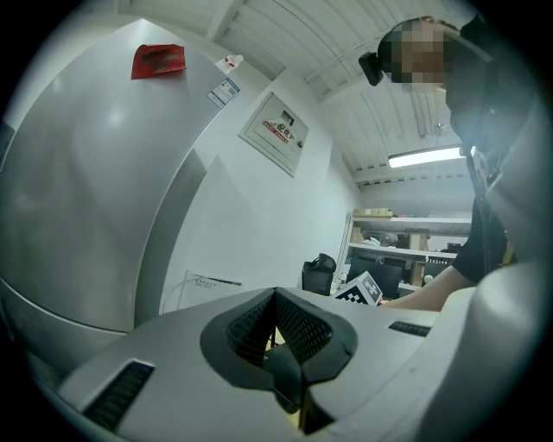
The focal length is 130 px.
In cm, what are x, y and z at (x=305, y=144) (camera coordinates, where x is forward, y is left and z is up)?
(100.9, -26.0, 65.6)

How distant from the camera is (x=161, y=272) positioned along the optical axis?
47.0 centimetres

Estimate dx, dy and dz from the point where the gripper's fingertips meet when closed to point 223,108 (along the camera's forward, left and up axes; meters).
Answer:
(0.203, 0.168, 0.403)

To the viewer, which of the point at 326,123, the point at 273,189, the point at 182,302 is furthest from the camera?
the point at 326,123

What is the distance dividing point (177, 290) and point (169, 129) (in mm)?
662

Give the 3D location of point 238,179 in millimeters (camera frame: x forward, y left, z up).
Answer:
(682, 203, 230)

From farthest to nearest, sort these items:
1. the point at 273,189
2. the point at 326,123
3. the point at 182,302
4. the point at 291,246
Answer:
the point at 326,123 > the point at 291,246 > the point at 273,189 > the point at 182,302

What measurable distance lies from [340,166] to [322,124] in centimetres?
87.1

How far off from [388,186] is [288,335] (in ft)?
10.345

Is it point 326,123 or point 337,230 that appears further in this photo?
point 337,230

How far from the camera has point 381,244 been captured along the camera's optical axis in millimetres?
1832

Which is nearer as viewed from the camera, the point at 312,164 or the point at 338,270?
the point at 312,164

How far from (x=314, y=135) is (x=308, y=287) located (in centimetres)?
138.7

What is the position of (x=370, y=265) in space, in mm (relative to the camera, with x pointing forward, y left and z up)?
(1280, -1107, -520)

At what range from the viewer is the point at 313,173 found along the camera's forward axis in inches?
42.12

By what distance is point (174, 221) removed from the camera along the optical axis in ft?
1.678

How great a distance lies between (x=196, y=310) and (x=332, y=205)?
1.836 meters

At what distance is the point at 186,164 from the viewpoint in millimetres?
522

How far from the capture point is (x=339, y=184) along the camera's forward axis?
1.830 m

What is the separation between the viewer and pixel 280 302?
9.4 centimetres

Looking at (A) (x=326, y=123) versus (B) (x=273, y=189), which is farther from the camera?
(A) (x=326, y=123)

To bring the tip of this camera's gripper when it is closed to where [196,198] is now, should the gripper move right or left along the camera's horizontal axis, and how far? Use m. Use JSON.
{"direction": "left", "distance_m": 0.379}

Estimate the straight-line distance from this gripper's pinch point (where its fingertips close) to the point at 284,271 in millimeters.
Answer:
854

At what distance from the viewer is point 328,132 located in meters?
1.263

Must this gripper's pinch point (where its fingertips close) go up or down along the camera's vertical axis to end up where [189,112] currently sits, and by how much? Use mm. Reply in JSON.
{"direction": "up", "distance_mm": 342}

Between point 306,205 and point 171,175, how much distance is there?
2.990ft

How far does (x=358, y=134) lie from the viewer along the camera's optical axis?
1517mm
